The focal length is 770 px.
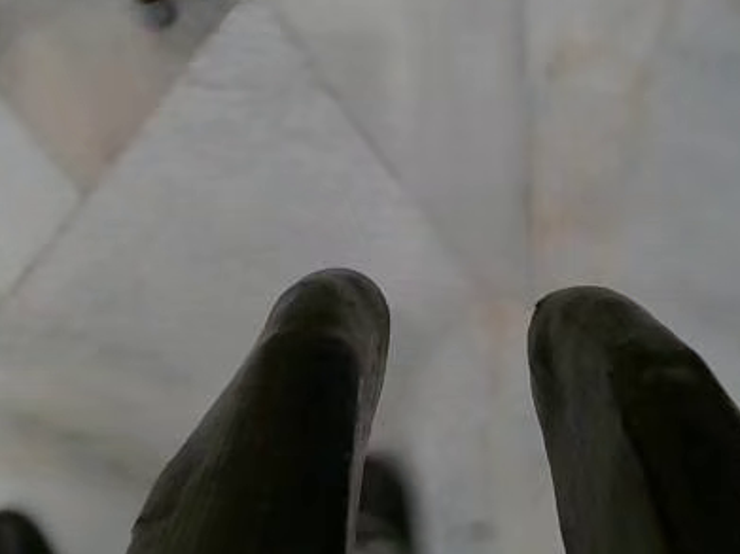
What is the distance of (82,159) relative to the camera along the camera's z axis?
0.669 m

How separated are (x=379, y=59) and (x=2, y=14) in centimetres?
33.6

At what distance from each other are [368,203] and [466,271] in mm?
103

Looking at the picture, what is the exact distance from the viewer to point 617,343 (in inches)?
3.02

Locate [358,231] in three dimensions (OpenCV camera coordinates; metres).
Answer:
(-0.009, -0.039, 0.655)

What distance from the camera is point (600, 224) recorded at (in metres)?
0.649

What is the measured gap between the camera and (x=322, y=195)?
0.659 m

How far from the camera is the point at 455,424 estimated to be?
2.096ft

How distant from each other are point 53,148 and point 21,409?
22.5 centimetres

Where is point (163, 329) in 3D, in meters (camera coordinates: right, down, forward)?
(-0.175, 0.045, 0.656)

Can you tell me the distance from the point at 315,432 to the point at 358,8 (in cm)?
65.6

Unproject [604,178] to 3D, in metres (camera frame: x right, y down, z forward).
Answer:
(0.204, -0.085, 0.653)

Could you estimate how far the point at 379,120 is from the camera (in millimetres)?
662

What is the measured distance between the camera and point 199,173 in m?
0.665

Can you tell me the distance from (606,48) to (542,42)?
5.7cm

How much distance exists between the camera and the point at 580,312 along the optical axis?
0.295ft

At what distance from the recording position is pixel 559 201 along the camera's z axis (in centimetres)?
65.2

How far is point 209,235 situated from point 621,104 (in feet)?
1.238
